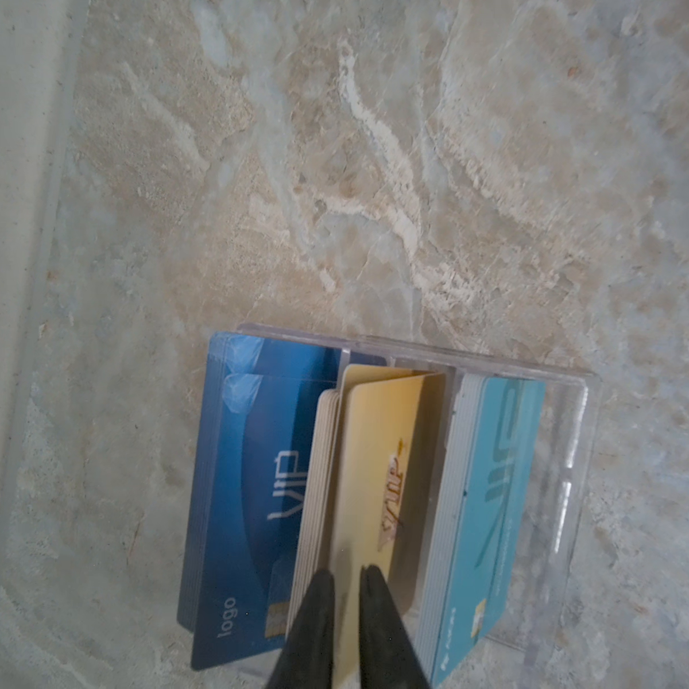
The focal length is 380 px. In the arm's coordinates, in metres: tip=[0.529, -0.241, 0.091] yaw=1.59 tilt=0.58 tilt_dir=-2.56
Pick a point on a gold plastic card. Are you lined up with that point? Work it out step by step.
Gold plastic card: pixel (379, 465)
Where the gripper would land: (363, 553)
Error right in the picture ≈ 0.004 m
Error up in the picture ≈ 0.023 m
Picture right, in the arm's axes = (cos(yaw), sin(yaw)) = (cos(1.59), sin(1.59)) = (-0.019, 1.000)
Picture up, in the arm's axes = (-sin(yaw), cos(yaw)) = (-1.000, -0.019)
Move = error right · picture right + error up · picture up = 0.004 · (-0.019, 1.000) + 0.023 · (-1.000, -0.019) = (-0.023, 0.004) m
New position = tip + move = (0.529, -0.241) + (-0.023, 0.004) = (0.506, -0.237) m
Distance to move = √((-0.023)² + 0.004²) = 0.023 m
Lined up (within 0.02 m)? 0.023 ≥ 0.02, so no
